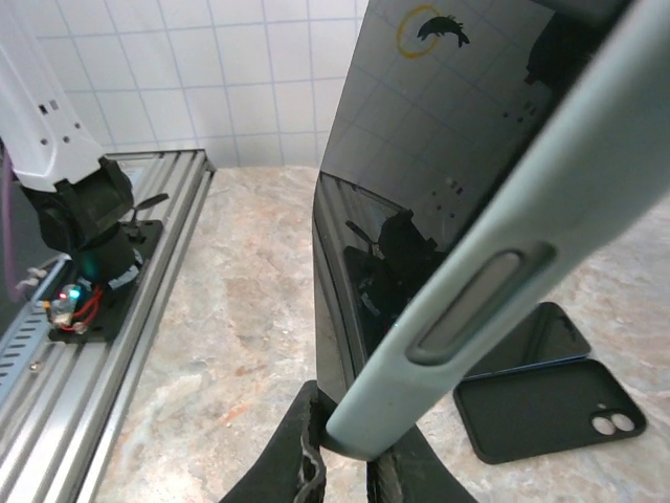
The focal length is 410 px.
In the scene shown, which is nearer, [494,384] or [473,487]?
[473,487]

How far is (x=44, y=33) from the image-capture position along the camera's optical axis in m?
0.597

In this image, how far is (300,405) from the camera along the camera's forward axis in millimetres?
78

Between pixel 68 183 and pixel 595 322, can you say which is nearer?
pixel 68 183

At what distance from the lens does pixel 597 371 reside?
1.245ft

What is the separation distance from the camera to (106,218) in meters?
0.418

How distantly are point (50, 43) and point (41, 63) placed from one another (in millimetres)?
352

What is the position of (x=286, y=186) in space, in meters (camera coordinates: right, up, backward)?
(-0.082, 0.103, -0.641)

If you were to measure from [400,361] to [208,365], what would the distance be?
0.384m

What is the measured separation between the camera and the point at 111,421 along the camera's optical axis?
35.8 centimetres

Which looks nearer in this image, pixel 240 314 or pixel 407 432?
pixel 407 432

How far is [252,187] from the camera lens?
644 mm

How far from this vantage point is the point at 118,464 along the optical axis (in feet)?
1.087

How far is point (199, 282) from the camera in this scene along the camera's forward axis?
487 millimetres

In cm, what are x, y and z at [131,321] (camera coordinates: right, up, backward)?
(-22.5, -7.5, -44.1)

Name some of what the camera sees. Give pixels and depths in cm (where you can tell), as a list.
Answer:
- dark phone (550, 330): 41.2 cm
- black empty case (544, 410): 35.5 cm
- glossy screen (419, 189)

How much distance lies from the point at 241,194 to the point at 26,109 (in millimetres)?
314

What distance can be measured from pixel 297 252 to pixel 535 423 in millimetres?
319
